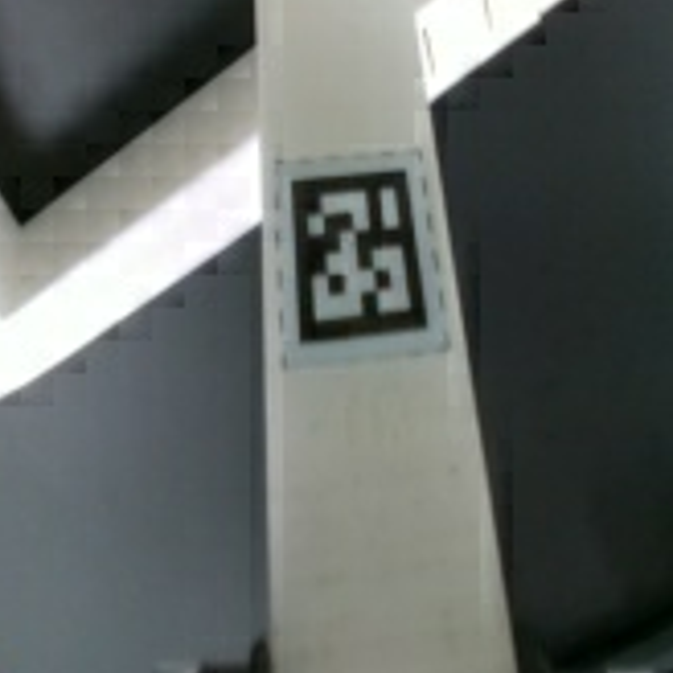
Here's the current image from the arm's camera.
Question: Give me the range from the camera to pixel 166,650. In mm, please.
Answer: 418 mm

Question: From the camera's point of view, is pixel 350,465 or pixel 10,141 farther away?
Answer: pixel 10,141

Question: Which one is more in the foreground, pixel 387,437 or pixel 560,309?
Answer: pixel 387,437

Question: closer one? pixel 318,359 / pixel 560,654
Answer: pixel 318,359

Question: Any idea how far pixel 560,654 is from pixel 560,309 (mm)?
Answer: 217 mm

